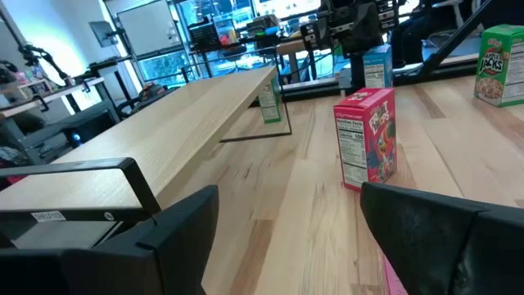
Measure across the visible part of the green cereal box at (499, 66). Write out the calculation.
Physical span ~ 13.4 cm
Edges: (499, 25), (499, 106)
Span in pixels = 106 - 25 = 81 px
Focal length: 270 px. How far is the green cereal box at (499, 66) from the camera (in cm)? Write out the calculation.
Depth = focal length * physical span / span in pixels = 270 * 13.4 / 81 = 44.7 cm
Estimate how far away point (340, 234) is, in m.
0.30
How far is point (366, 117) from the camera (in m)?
0.30
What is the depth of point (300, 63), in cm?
227.2
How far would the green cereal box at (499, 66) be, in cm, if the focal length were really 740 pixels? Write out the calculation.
Depth = focal length * physical span / span in pixels = 740 * 13.4 / 81 = 122.4 cm
